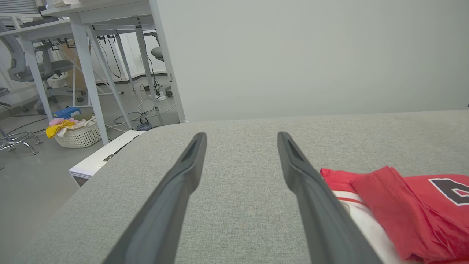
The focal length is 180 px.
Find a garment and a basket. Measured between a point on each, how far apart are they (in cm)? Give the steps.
Garment: pixel (417, 204), depth: about 16.0 cm
Basket: pixel (80, 138), depth: about 113.1 cm
Offset in the image plane: about 117.4 cm
Depth offset = 113.1 - 16.0 = 97.1 cm
Straight-line distance = sqrt(offset in the image plane^2 + depth offset^2) = sqrt(117.4^2 + 97.1^2) = 152.4 cm
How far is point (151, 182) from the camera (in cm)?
31.2
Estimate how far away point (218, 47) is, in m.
0.641
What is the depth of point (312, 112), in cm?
71.4
